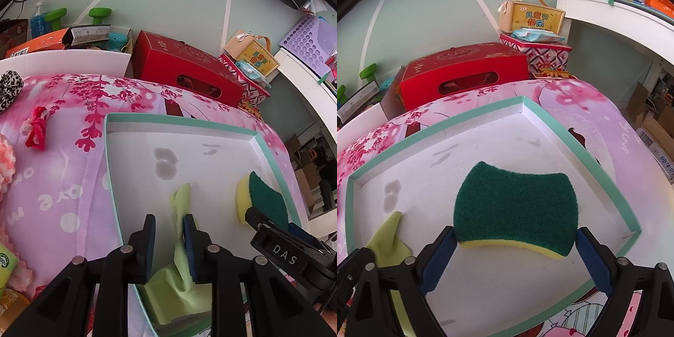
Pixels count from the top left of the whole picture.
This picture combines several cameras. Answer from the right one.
Check the photo: how much farther is point x=446, y=248 than point x=423, y=266?
Point x=446, y=248 is 29 mm farther back.
Could you estimate how far the sponge at pixel x=516, y=207 is from the camera?
125 mm.
Okay, point x=471, y=77 versus point x=446, y=188: which one's closer to the camera?
Should be point x=446, y=188.
Can you tell if point x=389, y=159 is more than 80 mm away from the camera?
yes
